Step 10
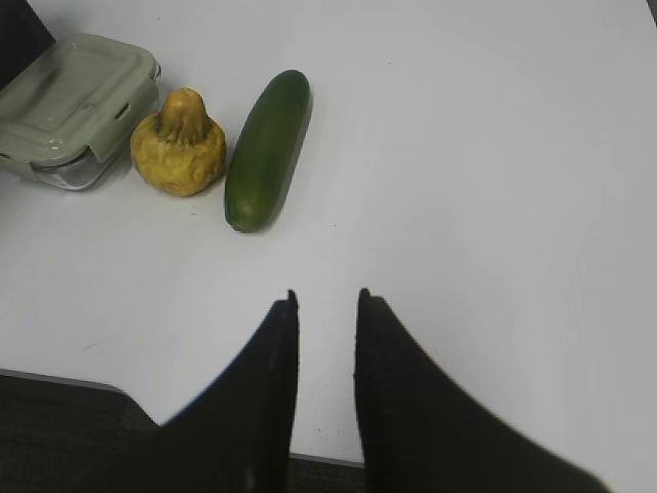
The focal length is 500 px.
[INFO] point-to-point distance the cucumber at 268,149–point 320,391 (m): 0.19
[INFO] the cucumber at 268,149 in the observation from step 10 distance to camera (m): 0.41
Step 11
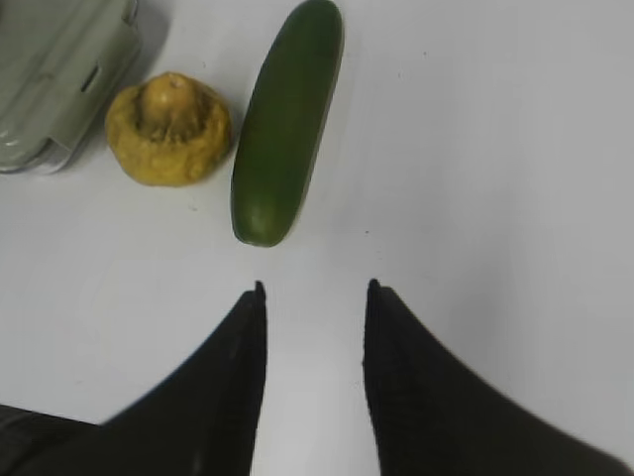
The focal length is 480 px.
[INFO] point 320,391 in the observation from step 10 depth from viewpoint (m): 0.34
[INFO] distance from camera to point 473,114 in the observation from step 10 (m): 0.49
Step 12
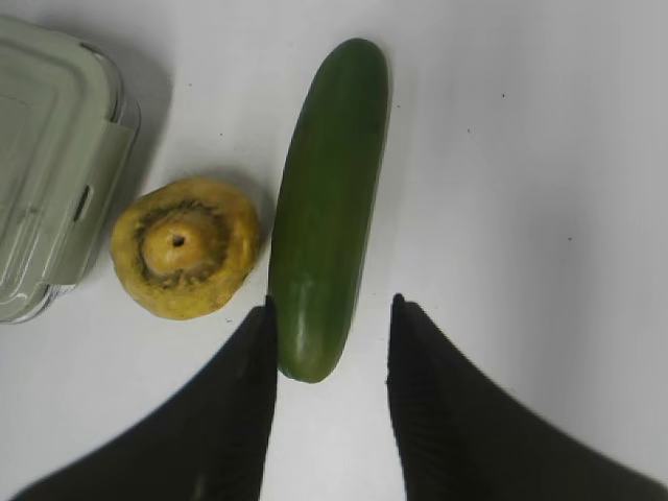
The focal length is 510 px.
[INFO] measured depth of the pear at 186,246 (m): 0.21
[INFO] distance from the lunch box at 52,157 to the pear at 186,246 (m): 0.09
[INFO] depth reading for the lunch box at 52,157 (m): 0.25
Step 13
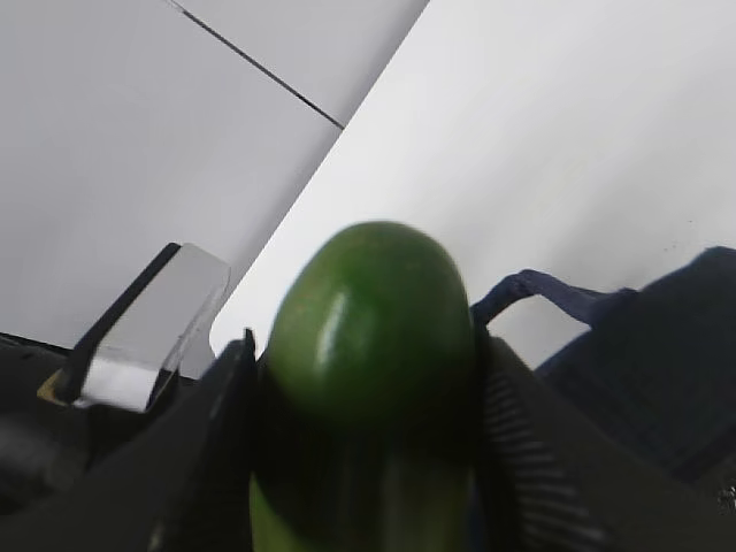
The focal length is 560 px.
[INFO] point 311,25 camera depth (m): 0.57
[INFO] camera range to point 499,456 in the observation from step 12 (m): 0.06
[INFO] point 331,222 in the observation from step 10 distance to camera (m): 0.41
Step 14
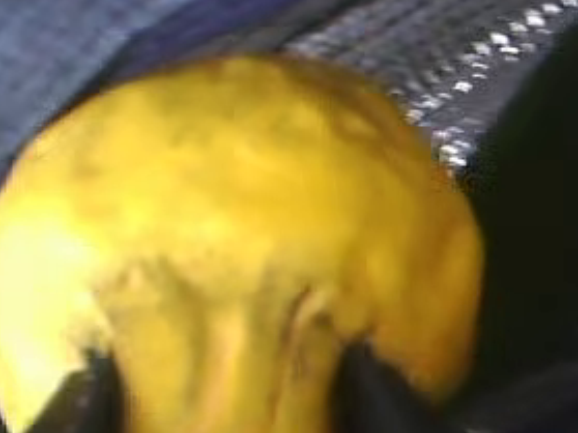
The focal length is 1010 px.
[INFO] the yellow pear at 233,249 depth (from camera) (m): 0.11
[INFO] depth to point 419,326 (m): 0.12
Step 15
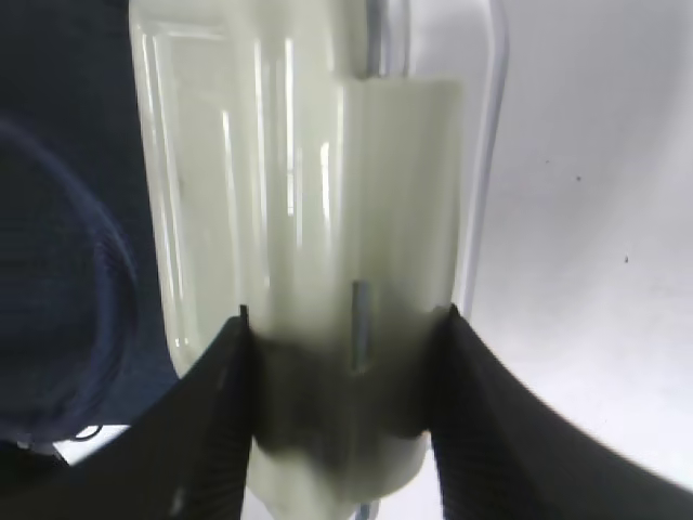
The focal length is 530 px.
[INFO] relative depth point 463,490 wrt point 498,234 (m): -0.14
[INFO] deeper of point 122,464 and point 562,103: point 562,103
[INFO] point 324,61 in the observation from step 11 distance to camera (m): 0.32
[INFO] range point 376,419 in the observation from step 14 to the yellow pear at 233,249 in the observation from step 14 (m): 0.02
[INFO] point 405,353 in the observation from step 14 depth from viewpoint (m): 0.12
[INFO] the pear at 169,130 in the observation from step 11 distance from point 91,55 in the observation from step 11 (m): 0.07
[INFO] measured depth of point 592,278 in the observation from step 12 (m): 0.27
